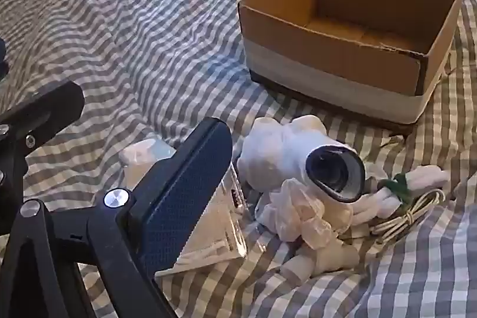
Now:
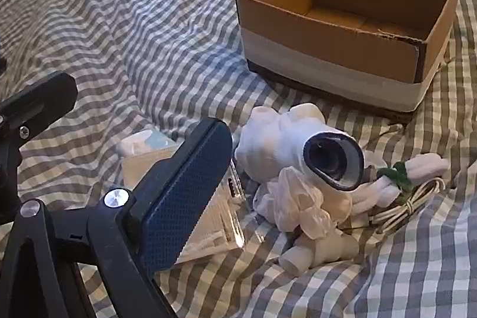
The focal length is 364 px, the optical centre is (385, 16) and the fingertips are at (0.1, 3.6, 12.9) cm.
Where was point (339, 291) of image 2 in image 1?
[340, 300]
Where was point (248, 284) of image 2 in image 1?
[250, 292]
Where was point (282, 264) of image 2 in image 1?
[283, 273]
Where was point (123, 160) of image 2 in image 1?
[126, 168]
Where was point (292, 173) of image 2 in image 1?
[294, 184]
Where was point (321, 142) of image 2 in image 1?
[323, 155]
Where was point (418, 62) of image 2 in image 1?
[419, 75]
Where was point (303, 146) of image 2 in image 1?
[305, 158]
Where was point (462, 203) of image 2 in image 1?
[461, 214]
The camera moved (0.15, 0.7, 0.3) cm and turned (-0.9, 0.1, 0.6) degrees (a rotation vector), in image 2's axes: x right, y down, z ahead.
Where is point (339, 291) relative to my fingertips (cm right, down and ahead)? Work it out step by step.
In image 1: (340, 300)
Lens distortion: too large to triangulate
Estimated depth ≈ 18.9 cm
Right of the camera ≈ -3.0 cm
Down from the camera ≈ 18.2 cm
Offset = (right, down, depth) − fingertips = (-3.0, 18.2, 18.9) − (0.1, 3.6, 12.9) = (-3.1, 14.6, 6.0) cm
Would the fingertips close on that exact spot? no
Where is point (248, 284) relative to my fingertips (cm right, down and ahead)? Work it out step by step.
In image 1: (250, 292)
Lens distortion: too large to triangulate
Estimated depth ≈ 19.7 cm
Right of the camera ≈ -9.9 cm
Down from the camera ≈ 19.4 cm
Offset = (right, down, depth) − fingertips = (-9.9, 19.4, 19.7) − (0.1, 3.6, 12.9) = (-10.0, 15.8, 6.8) cm
Would the fingertips close on that exact spot? no
